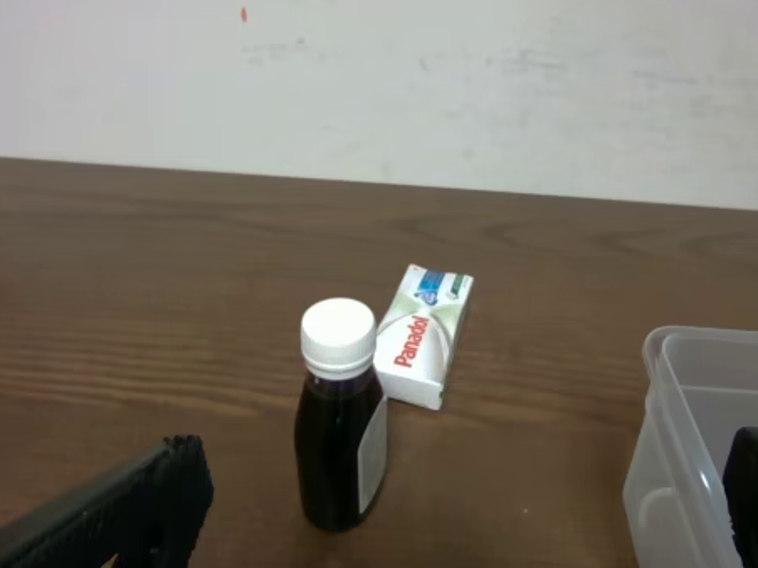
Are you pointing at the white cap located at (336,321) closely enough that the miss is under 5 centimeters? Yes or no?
No.
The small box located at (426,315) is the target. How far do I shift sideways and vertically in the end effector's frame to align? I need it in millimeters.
19 millimeters to the left and 118 millimeters down.
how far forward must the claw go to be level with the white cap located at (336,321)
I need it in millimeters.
~116 millimeters.
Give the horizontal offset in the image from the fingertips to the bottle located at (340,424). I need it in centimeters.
4.6 centimeters to the left.
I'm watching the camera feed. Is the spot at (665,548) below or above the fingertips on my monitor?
Below.
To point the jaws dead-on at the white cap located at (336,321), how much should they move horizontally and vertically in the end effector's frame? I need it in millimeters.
47 millimeters to the left and 44 millimeters down.
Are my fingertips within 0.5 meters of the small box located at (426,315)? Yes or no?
Yes.
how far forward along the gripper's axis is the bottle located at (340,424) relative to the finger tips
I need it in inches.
~4.0 inches.
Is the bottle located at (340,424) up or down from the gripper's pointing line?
Down.
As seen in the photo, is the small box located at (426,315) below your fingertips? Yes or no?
No.
